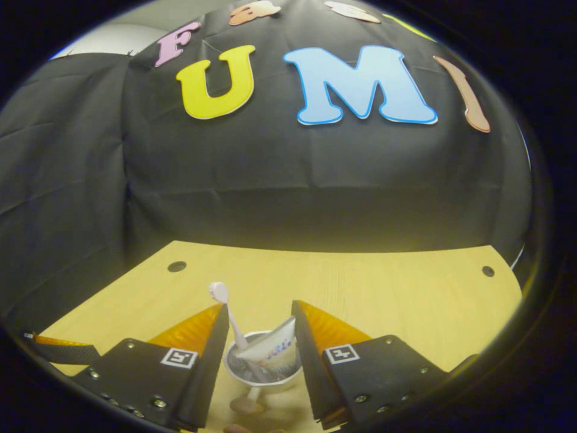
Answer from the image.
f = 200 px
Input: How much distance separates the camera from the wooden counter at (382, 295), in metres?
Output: Its depth is about 0.306 m.
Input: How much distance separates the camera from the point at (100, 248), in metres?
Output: Its depth is about 0.436 m.
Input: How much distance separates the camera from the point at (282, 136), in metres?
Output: Its depth is about 0.425 m.
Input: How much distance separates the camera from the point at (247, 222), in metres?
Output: Its depth is about 0.511 m.
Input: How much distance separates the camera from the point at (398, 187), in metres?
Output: Its depth is about 0.392 m.
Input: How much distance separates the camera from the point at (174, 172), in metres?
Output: Its depth is about 0.504 m.
